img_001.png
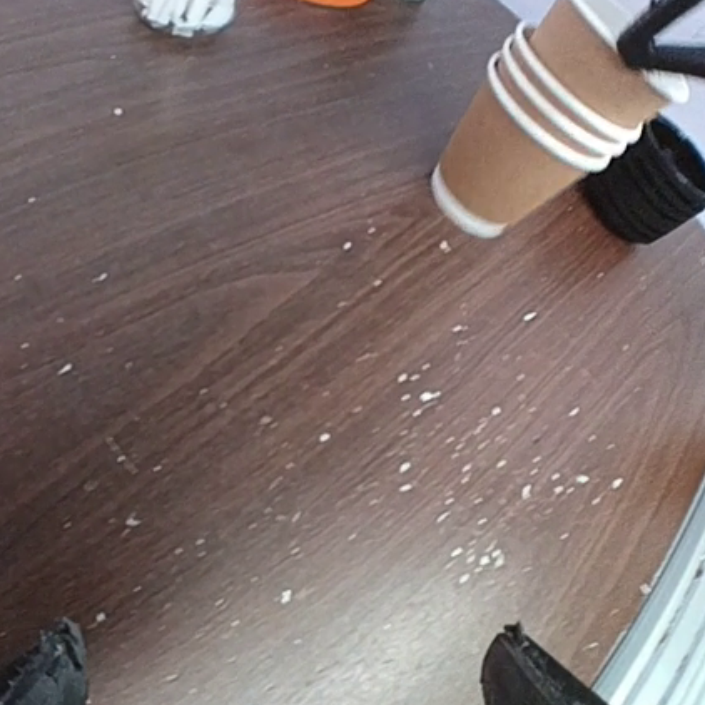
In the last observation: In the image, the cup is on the right.
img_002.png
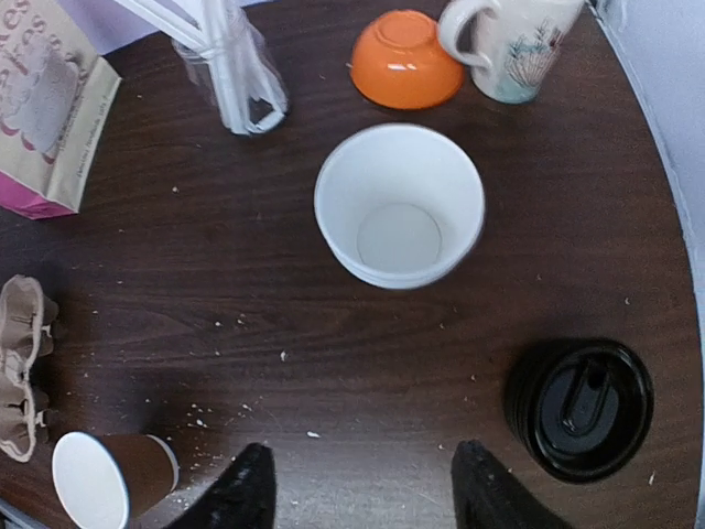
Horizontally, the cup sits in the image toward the left.
